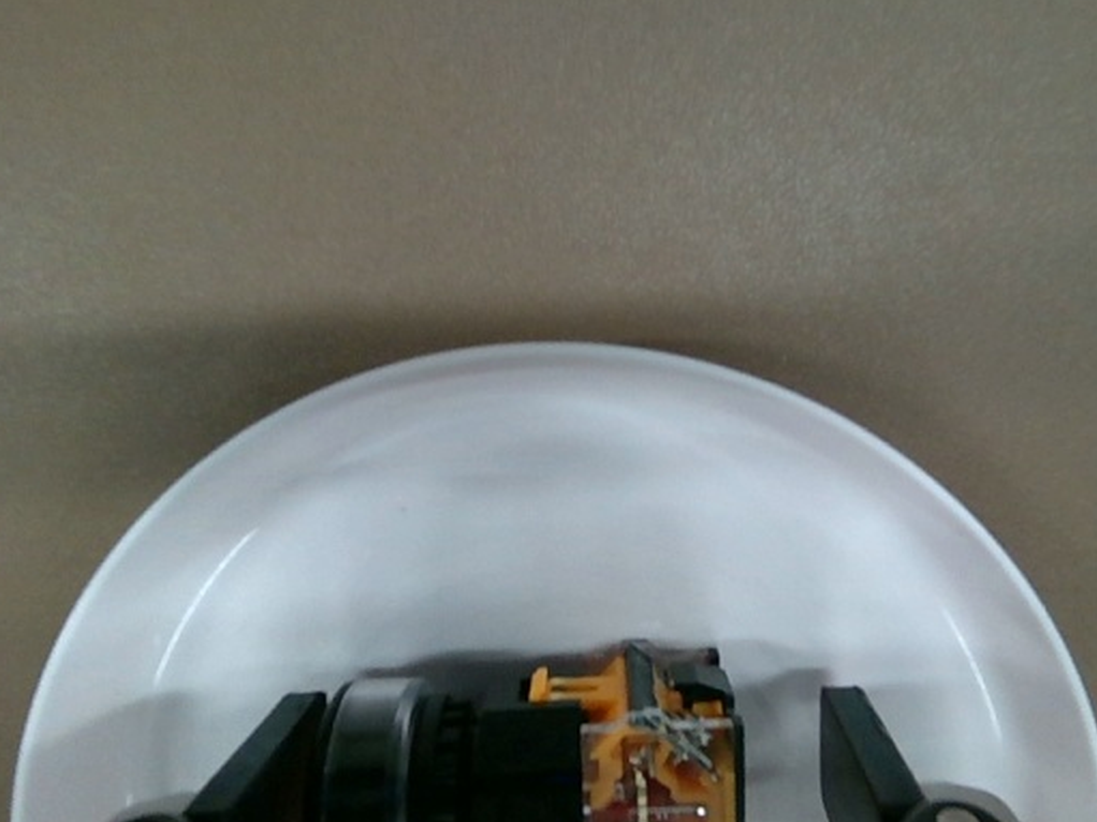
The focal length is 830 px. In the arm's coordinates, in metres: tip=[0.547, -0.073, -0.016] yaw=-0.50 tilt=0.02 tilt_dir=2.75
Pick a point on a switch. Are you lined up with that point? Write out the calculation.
Switch: at (649, 797)
Spot straight below the gripper: (574, 704)
Offset right in the picture: about 0.014 m
Offset up in the picture: about 0.004 m
Picture right, in the arm's axes = (cos(yaw), sin(yaw)) = (cos(-0.50), sin(-0.50)) = (0.878, -0.479)
Picture up, in the arm's axes = (-sin(yaw), cos(yaw)) = (0.479, 0.878)
Move = offset right * picture right + offset up * picture up = 0.014 * (0.878, -0.479) + 0.004 * (0.479, 0.878) = (0.014, -0.003) m
Target = tip + move = (0.547, -0.073) + (0.014, -0.003) = (0.561, -0.076) m
Distance to move = sqrt(0.014^2 + (-0.003)^2) = 0.014 m
Lined up (within 0.02 m)? 0.014 < 0.02, so yes
